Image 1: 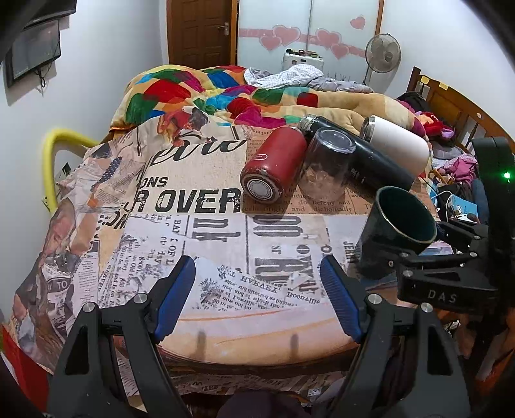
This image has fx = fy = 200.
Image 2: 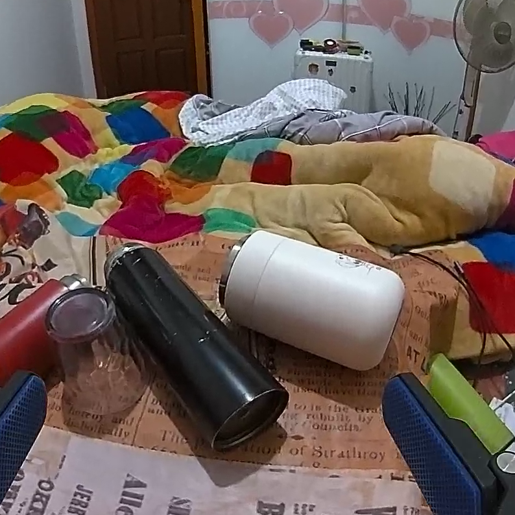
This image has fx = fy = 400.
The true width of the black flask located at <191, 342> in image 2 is 5.7 cm.
